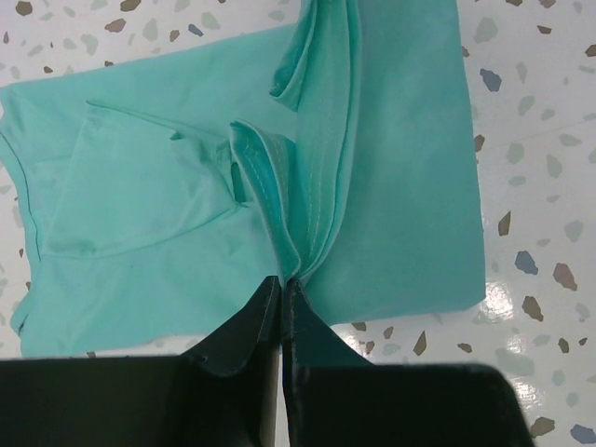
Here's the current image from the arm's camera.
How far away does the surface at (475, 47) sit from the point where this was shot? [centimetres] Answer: 26.6
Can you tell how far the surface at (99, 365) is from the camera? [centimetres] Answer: 3.3
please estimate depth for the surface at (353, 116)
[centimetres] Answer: 17.7
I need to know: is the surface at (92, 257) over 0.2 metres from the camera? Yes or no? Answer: Yes
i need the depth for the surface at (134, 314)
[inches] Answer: 12.1
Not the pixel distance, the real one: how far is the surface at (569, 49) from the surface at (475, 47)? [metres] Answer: 0.063
